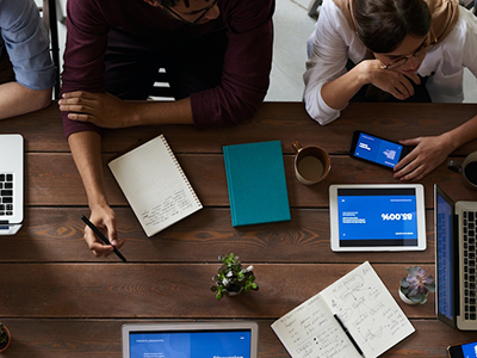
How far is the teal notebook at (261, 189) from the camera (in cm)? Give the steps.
Endpoints: (251, 142), (261, 223)
Physical span ~ 24.2 cm
Span in the image = sqrt((261 - 251)**2 + (223 - 142)**2) = 82 px
Focal length ~ 550 px
Distance from the camera = focal length * physical span / span in the image = 550 * 24.2 / 82 = 162.3 cm
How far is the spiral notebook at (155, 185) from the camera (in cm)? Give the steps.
Endpoints: (135, 147), (176, 223)
Physical span ~ 25.6 cm
Span in the image = sqrt((176 - 135)**2 + (223 - 147)**2) = 86 px
Distance from the camera = focal length * physical span / span in the image = 550 * 25.6 / 86 = 163.7 cm
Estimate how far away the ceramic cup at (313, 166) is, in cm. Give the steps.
Endpoints: (311, 145), (311, 185)
Physical span ~ 11.9 cm
Span in the image = 185 - 145 = 40 px
Distance from the camera = focal length * physical span / span in the image = 550 * 11.9 / 40 = 163.6 cm
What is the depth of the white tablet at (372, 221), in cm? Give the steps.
Endpoints: (329, 217), (425, 217)
Physical span ~ 28.5 cm
Span in the image = 425 - 329 = 96 px
Distance from the camera = focal length * physical span / span in the image = 550 * 28.5 / 96 = 163.3 cm
